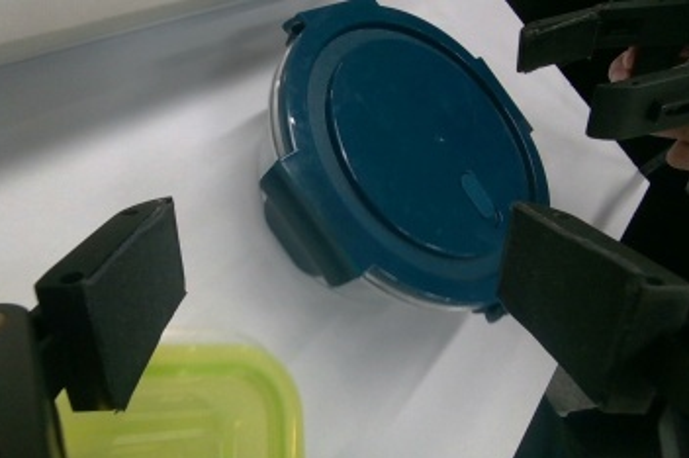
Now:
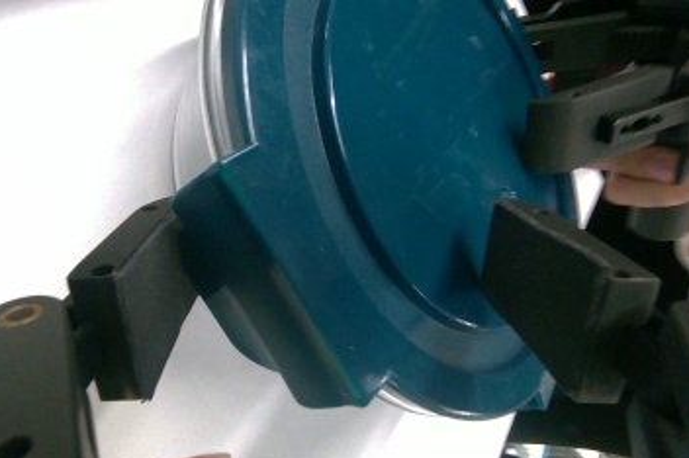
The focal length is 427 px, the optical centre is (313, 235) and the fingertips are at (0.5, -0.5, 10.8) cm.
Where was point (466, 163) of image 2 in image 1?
[433, 157]
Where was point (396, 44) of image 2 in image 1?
[377, 94]
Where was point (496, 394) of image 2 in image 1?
[459, 291]
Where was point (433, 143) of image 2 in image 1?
[406, 147]
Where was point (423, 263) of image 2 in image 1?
[402, 213]
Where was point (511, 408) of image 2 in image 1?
[474, 302]
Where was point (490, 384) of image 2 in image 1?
[455, 285]
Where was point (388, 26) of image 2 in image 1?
[370, 87]
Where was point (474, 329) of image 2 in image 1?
[440, 252]
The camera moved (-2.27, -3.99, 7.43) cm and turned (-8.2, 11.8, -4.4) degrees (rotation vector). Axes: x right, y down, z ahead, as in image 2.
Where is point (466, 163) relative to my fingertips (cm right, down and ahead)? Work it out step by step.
In image 1: (433, 157)
Lens distortion: small
With the camera's turn undone = (433, 157) rotated by (8.2, -11.8, 4.4) degrees = (352, 102)
Shift in x = 352 - 466 = -114 px
Pixels from centre = 352 - 313 = 39 px
Depth = (focal length · move right - pixels from centre · move ahead) / shift = (427 · (-2.27) - 39 · 7.43) / (-114) = (-969.29 - 289.77) / (-114) = -1259.06 / (-114) = 11.0 cm
Right of the camera = (x - centre x) · depth / focal length = (466 - 313) · 11.0 / 427 = 3.9 cm
Down from the camera = (y - centre y) · depth / focal length = (163 - 235) · 11.0 / 427 = -1.9 cm
Offset = (right, down, depth) - fingertips = (3.9, -1.9, 11.0) - (0.5, -0.5, 10.8) = (3.4, -1.4, 0.2) cm
Between the fingers? maybe
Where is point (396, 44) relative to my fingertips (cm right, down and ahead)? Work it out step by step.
In image 1: (377, 94)
Lens distortion: small
With the camera's turn undone = (377, 94) rotated by (8.2, -11.8, 4.4) degrees = (303, 27)
Shift in x = 303 - 396 = -93 px
Pixels from centre = 303 - 313 = -10 px
Depth = (focal length · move right - pixels from centre · move ahead) / shift = (427 · (-2.27) - (-10) · 7.43) / (-93) = (-969.29 - (-74.3)) / (-93) = -894.99 / (-93) = 9.6 cm
Right of the camera = (x - centre x) · depth / focal length = (396 - 313) · 9.6 / 427 = 1.9 cm
Down from the camera = (y - centre y) · depth / focal length = (44 - 235) · 9.6 / 427 = -4.3 cm
Offset = (right, down, depth) - fingertips = (1.9, -4.3, 9.6) - (0.5, -0.5, 10.8) = (1.4, -3.8, -1.2) cm
Between the fingers? no
